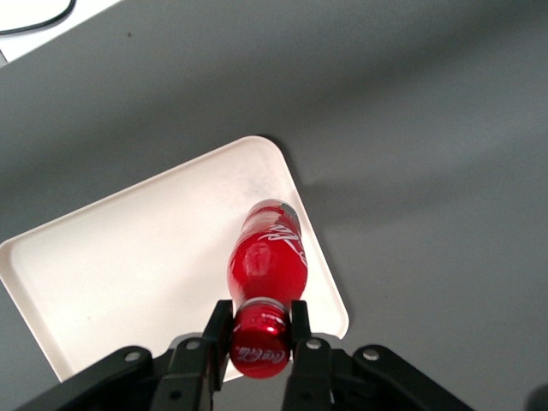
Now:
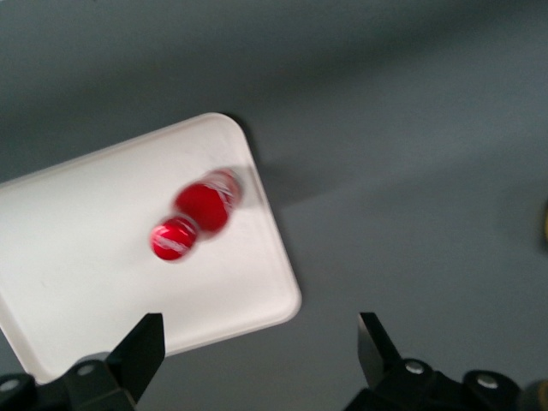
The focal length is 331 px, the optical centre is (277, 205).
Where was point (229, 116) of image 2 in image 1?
[267, 137]
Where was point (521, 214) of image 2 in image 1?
out of view
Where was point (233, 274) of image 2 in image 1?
hidden
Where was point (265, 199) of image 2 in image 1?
[308, 222]
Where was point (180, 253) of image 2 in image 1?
moved
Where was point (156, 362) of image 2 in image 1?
on the gripper
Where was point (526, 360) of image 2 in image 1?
out of view
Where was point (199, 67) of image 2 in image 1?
[233, 91]
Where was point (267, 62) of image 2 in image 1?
[301, 81]
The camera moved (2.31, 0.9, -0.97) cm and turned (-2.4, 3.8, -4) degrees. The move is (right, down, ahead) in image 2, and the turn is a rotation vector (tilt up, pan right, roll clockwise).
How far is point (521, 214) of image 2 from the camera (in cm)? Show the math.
In image 1: out of view, so can't triangulate
Depth ≈ 39.2 cm
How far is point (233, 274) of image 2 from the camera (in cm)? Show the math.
In image 1: hidden, so can't triangulate
Depth ≈ 40.5 cm
